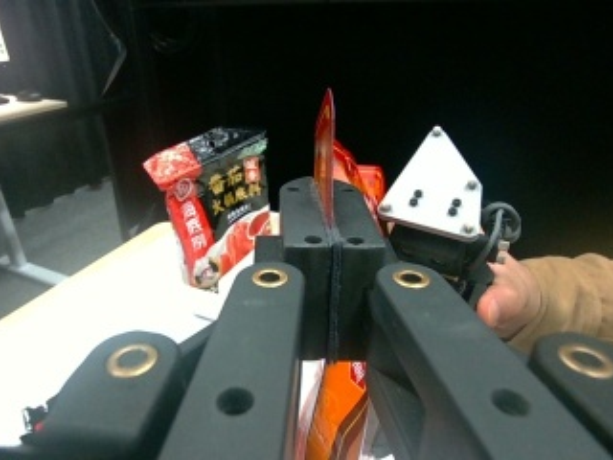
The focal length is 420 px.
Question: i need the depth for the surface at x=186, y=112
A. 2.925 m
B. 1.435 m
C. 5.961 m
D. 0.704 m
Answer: B.

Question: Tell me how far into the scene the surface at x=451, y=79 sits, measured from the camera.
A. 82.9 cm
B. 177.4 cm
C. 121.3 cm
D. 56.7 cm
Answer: A.

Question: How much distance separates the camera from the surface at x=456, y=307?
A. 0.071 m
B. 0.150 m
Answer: A.

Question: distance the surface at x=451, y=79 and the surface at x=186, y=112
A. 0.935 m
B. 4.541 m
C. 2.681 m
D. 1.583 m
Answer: A.

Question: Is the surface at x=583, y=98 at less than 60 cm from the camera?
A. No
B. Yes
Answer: A.

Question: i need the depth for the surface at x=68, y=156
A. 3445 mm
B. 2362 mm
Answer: B.

